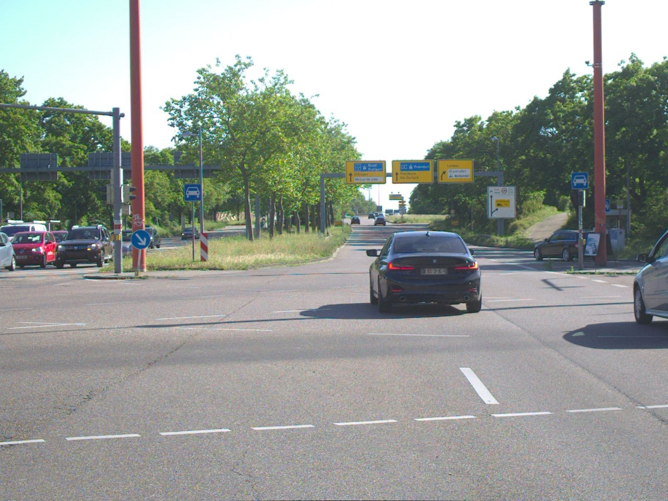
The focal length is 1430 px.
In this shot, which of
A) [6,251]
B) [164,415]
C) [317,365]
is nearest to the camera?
[164,415]

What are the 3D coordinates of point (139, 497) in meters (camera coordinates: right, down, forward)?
(-1.13, 1.42, 8.32)

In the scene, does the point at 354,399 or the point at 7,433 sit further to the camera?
the point at 354,399

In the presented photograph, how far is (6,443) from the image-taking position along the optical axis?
10.5m

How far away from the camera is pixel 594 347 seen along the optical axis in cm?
1811

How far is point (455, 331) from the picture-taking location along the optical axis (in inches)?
812

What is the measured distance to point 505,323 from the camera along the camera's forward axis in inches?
888

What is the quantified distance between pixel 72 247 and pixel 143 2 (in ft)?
37.0

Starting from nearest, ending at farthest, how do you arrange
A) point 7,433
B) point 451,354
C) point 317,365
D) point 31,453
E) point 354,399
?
1. point 31,453
2. point 7,433
3. point 354,399
4. point 317,365
5. point 451,354

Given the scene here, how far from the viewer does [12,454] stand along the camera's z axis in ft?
32.9

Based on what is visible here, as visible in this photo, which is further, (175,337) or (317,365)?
(175,337)

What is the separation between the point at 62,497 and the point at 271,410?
3975 mm

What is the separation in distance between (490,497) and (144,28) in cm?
4125

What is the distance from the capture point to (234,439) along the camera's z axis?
10.8 metres

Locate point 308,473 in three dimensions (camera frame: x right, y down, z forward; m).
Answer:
(-0.16, 1.41, 9.14)

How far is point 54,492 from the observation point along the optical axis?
334 inches

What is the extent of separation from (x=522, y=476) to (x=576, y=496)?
766mm

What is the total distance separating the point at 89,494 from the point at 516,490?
2.53 meters

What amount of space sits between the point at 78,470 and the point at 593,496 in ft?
10.9

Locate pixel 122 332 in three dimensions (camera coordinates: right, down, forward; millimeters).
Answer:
(-2997, 1159, 20249)

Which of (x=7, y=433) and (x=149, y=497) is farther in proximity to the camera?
(x=7, y=433)

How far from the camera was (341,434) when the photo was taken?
35.8ft

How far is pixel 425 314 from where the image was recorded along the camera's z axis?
82.1 ft
